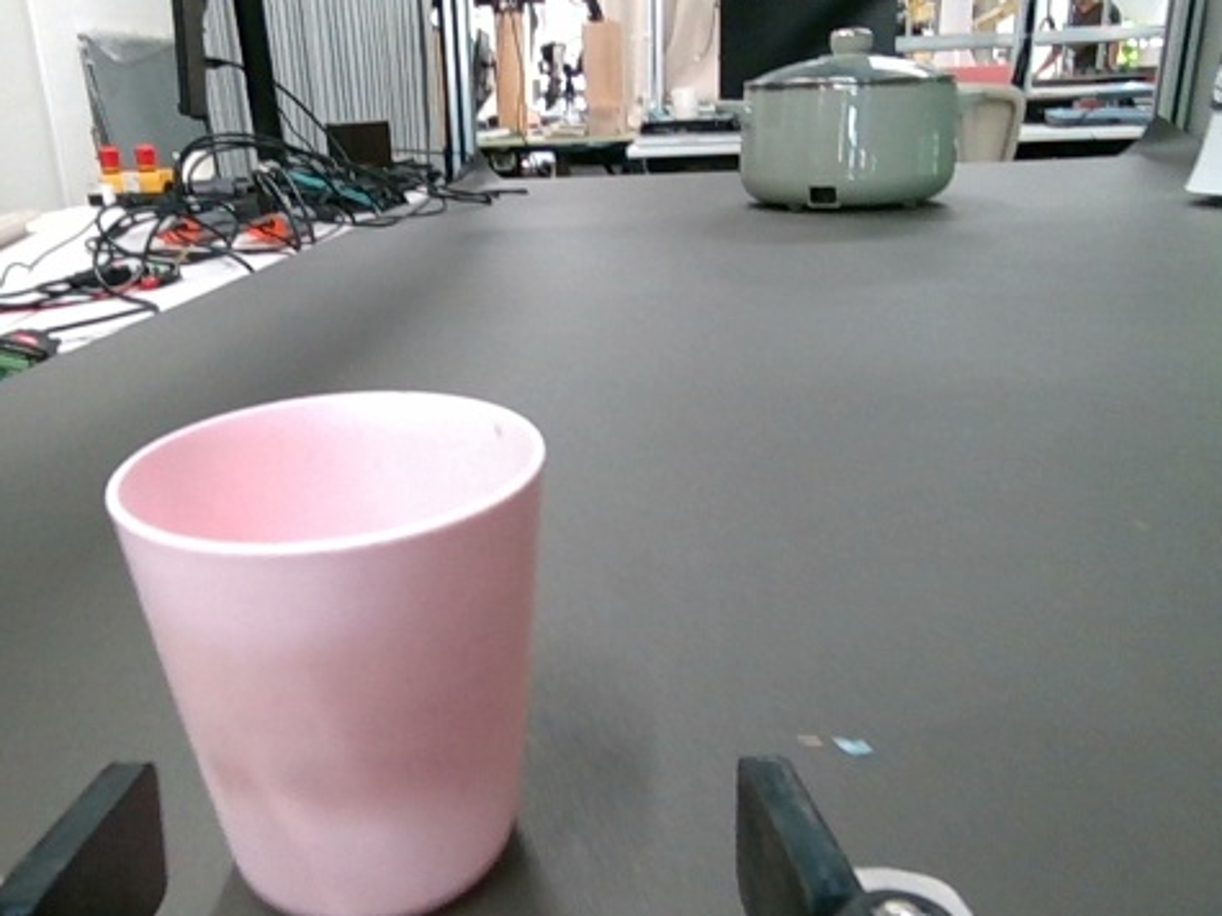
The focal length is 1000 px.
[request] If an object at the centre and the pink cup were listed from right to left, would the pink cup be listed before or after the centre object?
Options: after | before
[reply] after
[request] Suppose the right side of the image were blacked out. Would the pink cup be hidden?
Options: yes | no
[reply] no
